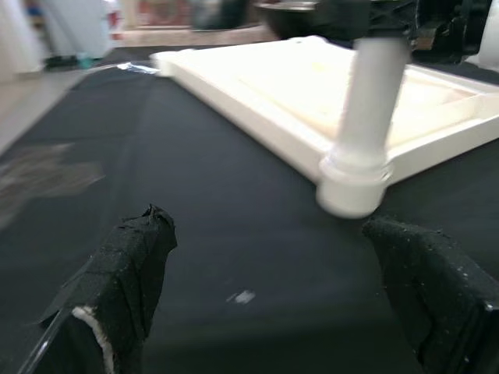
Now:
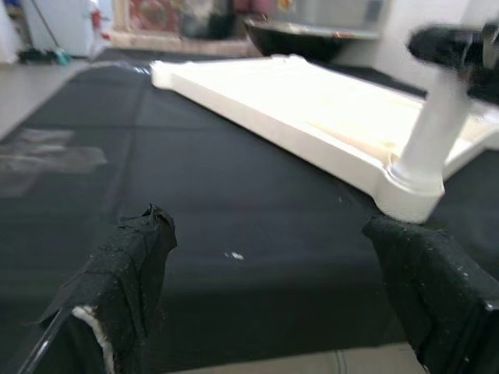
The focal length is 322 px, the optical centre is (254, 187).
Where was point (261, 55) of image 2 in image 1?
[277, 40]
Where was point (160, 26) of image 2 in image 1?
[169, 20]
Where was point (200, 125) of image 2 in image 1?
[208, 125]
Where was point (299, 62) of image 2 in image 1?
[315, 42]
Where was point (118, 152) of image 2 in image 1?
[115, 166]
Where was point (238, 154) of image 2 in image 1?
[249, 158]
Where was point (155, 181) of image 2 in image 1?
[154, 199]
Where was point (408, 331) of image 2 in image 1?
on the gripper
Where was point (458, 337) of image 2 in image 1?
on the gripper
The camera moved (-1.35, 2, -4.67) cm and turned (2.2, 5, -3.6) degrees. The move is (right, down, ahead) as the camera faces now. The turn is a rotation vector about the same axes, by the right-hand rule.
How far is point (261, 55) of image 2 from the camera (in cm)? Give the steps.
In image 1: (277, 40)
Lens distortion: small
Corrected for the turn = (277, 40) rotated by (-2.2, -5, 3.6) degrees = (257, 56)
Shift in x = 257 − 261 = -4 px, too small to triangulate
Depth by eye ≈ 99.0 cm
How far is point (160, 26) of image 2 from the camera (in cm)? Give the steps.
In image 1: (169, 20)
Lens distortion: small
Corrected for the turn = (169, 20) rotated by (-2.2, -5, 3.6) degrees = (151, 25)
Shift in x = 151 − 160 = -9 px, too small to triangulate
Depth by eye ≈ 106.6 cm
